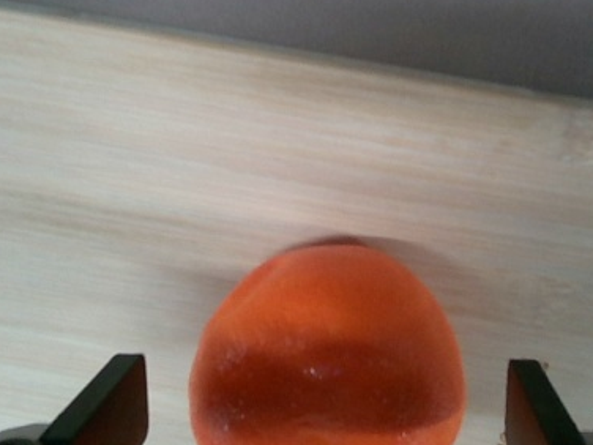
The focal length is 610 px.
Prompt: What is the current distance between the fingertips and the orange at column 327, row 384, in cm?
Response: ~2.1 cm

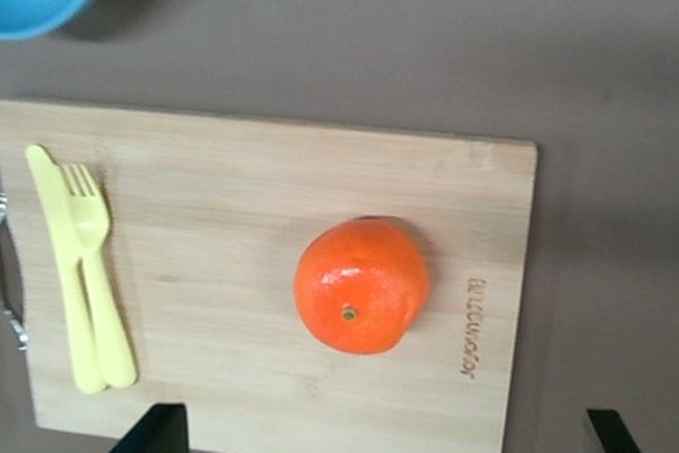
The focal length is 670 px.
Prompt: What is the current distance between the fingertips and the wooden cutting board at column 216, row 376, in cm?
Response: ~32.0 cm

